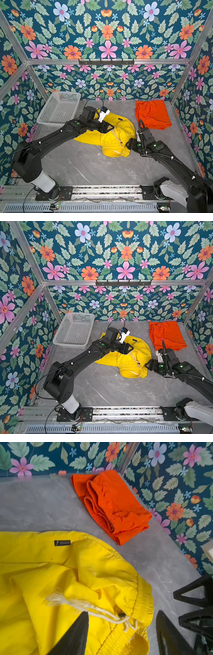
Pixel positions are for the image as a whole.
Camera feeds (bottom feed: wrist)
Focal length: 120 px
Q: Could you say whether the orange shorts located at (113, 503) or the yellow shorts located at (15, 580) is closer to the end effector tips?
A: The yellow shorts.
